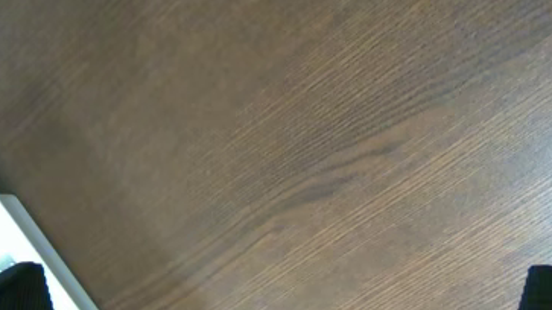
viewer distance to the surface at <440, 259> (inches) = 13
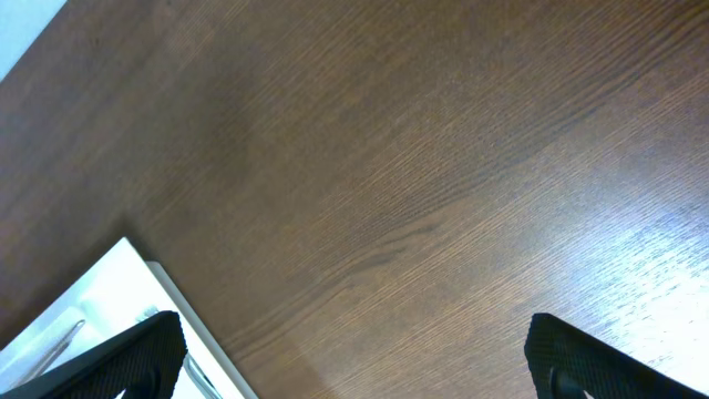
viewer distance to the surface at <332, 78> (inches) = 13
